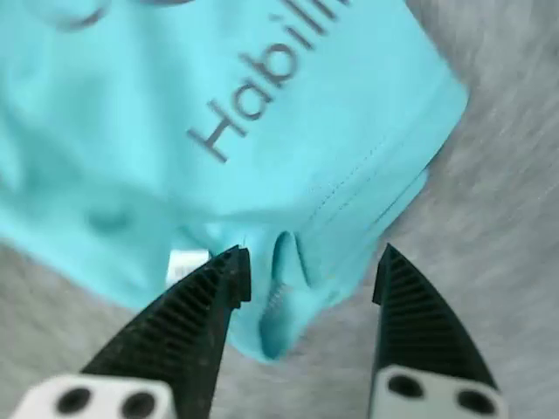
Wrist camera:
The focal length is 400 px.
For this image, determine the depth of the surface at (51, 276).
=> 197 millimetres
which one is more distant the surface at (181, 325) or the folded turquoise printed shirt at pixel (219, 106)
=> The folded turquoise printed shirt at pixel (219, 106)
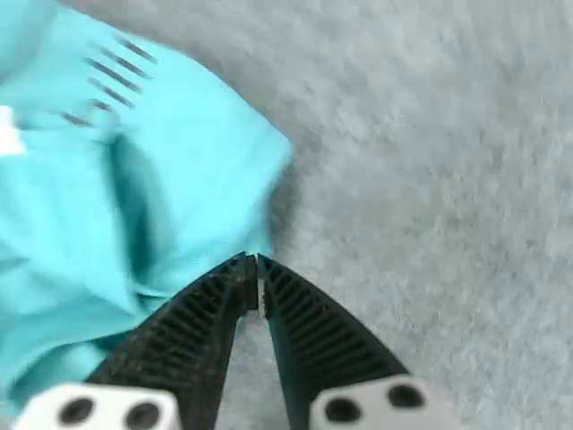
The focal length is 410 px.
For this image, determine the depth of the teal shirt at pixel (134, 179).
=> 153 millimetres
which one is more distant the surface at (175, 327) or the surface at (364, 86)
=> The surface at (364, 86)
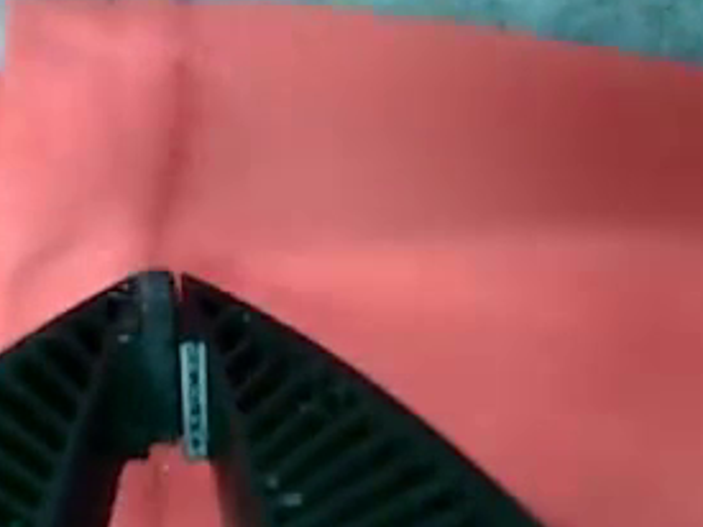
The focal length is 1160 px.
For this image, determine the depth of the red shirt at pixel (584, 257).
=> 141 millimetres
